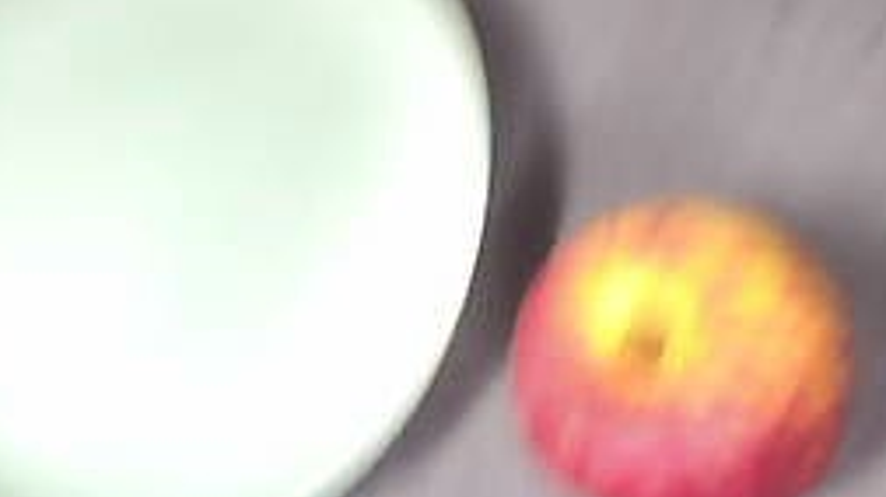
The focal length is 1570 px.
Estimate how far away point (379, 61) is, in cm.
43.4
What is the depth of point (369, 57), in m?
0.436
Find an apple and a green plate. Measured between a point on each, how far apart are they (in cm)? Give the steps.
Apple: pixel (684, 334), depth: about 33.2 cm
Green plate: pixel (155, 183), depth: about 45.5 cm
Offset across the image: about 14.9 cm
Depth offset = 45.5 - 33.2 = 12.3 cm
Distance = sqrt(offset across the image^2 + depth offset^2) = sqrt(14.9^2 + 12.3^2) = 19.3 cm
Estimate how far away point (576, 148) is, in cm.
42.0
